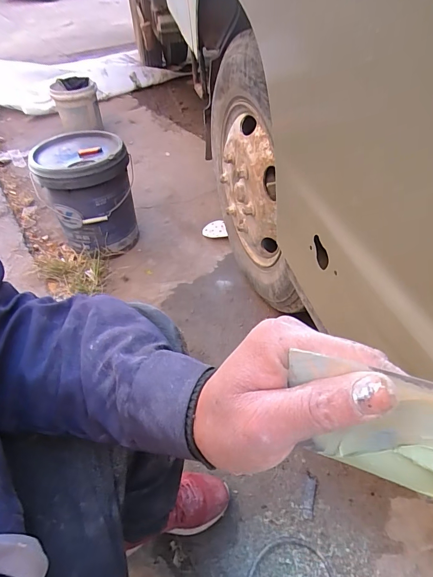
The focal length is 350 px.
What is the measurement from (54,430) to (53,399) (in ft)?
0.114

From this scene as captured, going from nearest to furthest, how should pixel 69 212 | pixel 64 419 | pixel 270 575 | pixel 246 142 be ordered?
pixel 64 419, pixel 270 575, pixel 246 142, pixel 69 212

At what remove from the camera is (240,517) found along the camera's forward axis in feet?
2.402

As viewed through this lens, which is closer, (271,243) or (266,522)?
(266,522)

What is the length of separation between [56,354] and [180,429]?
0.427 ft

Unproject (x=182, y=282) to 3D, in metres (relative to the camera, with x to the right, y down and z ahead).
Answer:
(-0.120, -0.022, 1.242)

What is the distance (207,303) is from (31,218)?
37.76 inches

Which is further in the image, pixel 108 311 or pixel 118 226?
pixel 118 226

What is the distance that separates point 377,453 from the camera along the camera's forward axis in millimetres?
190

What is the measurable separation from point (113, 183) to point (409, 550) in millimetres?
1246

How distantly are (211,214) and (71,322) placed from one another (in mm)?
1334

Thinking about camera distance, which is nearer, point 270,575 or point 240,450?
point 240,450

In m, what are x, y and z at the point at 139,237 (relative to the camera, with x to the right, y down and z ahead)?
(-0.320, -0.212, 1.463)

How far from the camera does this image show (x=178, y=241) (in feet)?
4.691

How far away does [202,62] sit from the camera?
55.18 inches

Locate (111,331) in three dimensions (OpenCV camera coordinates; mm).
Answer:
(-88, 36, 293)

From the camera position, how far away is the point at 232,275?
4.040 ft

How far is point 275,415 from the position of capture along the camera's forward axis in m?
0.175

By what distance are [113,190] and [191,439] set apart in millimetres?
1135

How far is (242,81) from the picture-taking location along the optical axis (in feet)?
2.699

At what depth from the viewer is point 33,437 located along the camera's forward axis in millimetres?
347

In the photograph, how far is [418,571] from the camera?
0.659m

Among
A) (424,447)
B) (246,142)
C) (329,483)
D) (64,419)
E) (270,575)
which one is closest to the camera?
(424,447)
